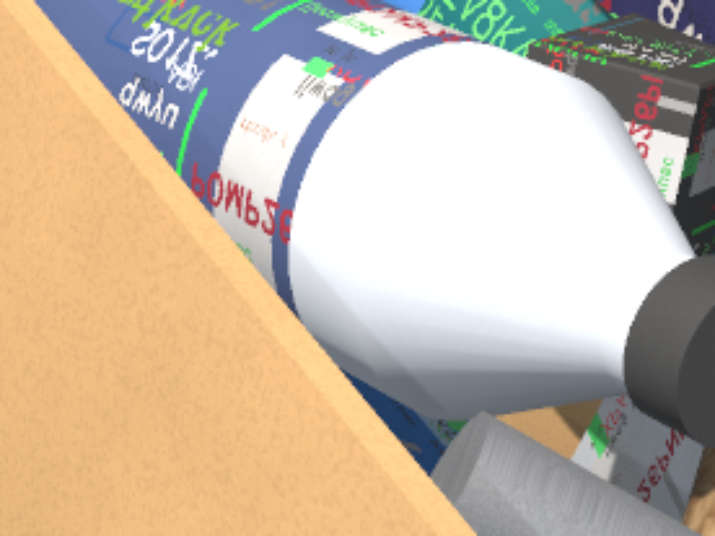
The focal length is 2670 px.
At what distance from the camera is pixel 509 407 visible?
1.594 ft

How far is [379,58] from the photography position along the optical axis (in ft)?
1.62

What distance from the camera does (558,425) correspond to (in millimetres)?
765

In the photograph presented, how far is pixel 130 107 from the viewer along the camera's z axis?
52.8 centimetres

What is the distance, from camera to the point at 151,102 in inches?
20.62

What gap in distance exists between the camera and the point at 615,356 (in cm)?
45.6

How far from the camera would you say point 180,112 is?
0.52 metres
